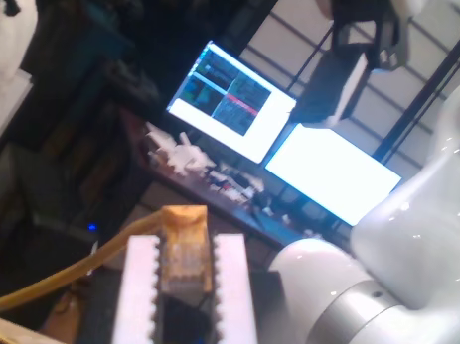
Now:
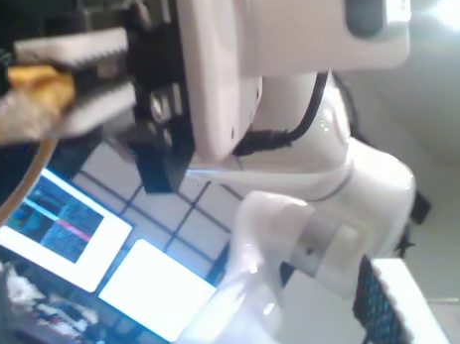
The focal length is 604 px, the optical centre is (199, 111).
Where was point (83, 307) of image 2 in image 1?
[251, 176]
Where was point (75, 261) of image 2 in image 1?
[243, 133]
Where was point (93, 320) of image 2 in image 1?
[260, 189]
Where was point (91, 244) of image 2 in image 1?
[259, 118]
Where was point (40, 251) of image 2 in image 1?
[210, 123]
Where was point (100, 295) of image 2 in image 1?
[267, 167]
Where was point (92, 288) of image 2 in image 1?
[259, 159]
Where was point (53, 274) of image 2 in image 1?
[223, 144]
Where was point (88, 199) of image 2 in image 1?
[255, 75]
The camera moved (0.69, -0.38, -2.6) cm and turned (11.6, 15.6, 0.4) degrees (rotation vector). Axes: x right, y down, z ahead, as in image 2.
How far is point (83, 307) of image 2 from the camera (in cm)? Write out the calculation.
Match in image 1: (251, 176)
Lens distortion: small
Without the rotation = (251, 176) rotated by (-11.6, -15.6, -0.4) degrees = (84, 307)
Shift in x = 84 − 83 = 1 px, too small to triangulate
Depth ≈ 230.0 cm
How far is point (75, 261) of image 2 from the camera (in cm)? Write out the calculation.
Match in image 1: (243, 133)
Lens distortion: small
Without the rotation = (243, 133) rotated by (-11.6, -15.6, -0.4) degrees = (76, 261)
Shift in x = 76 − 75 = 1 px, too small to triangulate
Depth ≈ 231.1 cm
